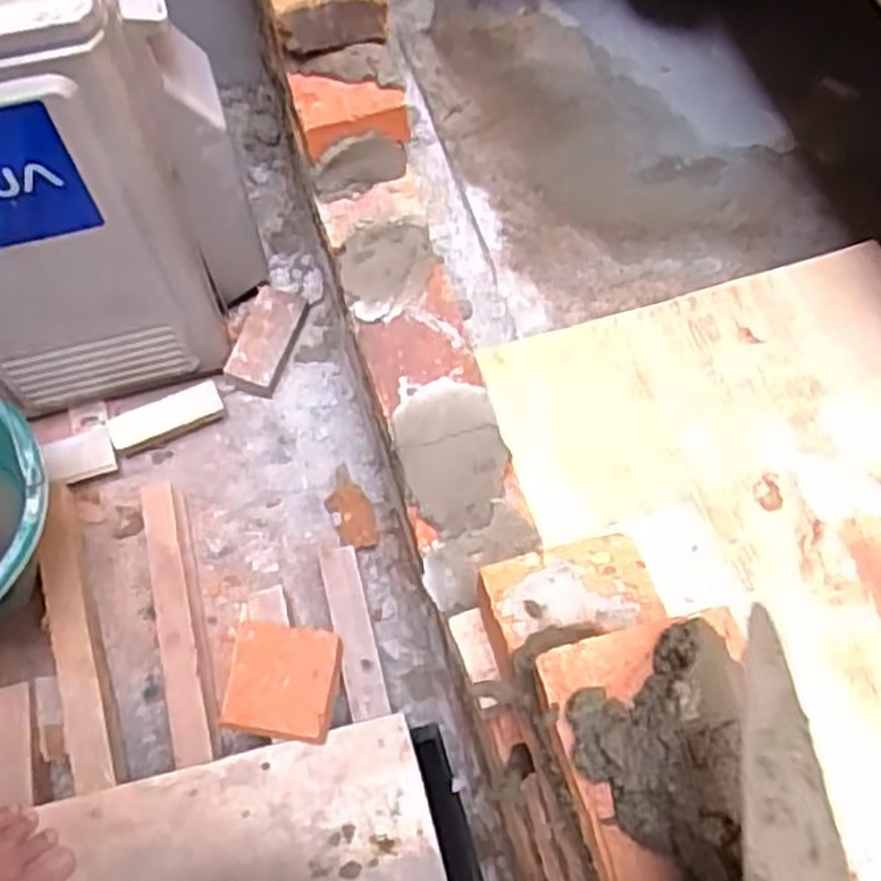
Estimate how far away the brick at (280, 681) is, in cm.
86.1
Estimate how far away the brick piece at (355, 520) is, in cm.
100.8
